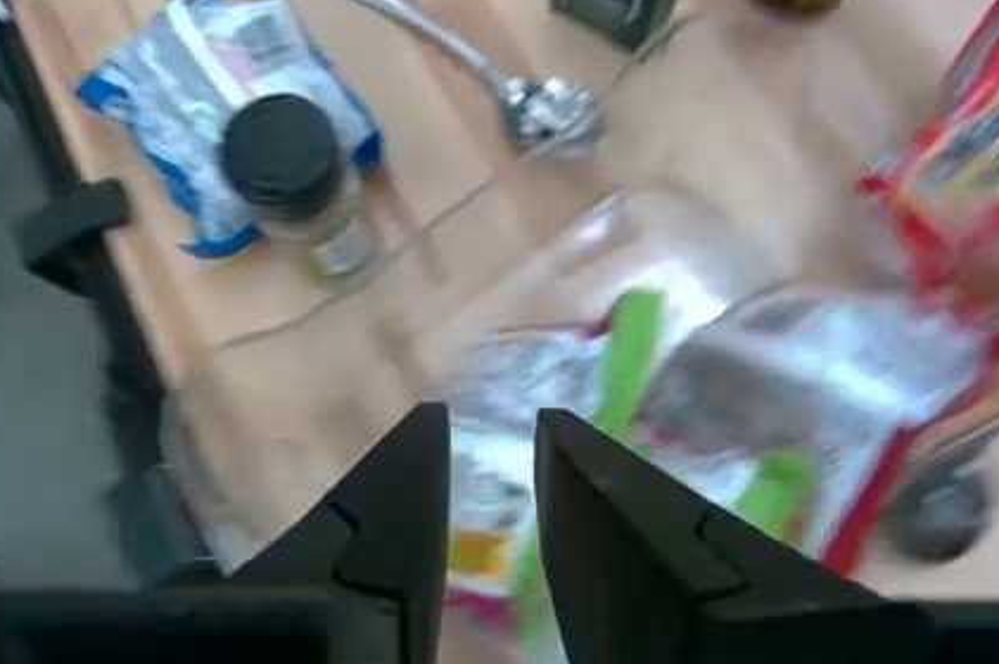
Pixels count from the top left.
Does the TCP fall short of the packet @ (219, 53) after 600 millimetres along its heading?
no
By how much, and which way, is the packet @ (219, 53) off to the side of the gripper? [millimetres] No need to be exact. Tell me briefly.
From here, 103 millimetres to the left.
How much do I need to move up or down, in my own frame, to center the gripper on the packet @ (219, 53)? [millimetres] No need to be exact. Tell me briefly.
That's 41 millimetres up, gripper frame.
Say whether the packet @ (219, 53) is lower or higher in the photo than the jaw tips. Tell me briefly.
The packet @ (219, 53) is higher in the photo.
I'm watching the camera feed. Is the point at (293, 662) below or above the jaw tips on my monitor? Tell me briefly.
The point at (293, 662) appears below the jaw tips in the image.
